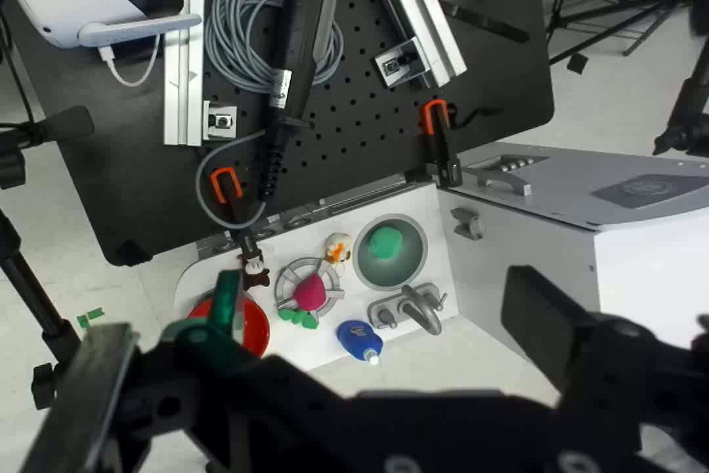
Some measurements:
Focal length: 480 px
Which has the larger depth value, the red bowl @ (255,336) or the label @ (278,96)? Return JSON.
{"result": "red bowl"}
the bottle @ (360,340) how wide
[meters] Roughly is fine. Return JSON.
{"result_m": 0.07}
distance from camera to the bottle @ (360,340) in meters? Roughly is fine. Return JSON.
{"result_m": 0.95}
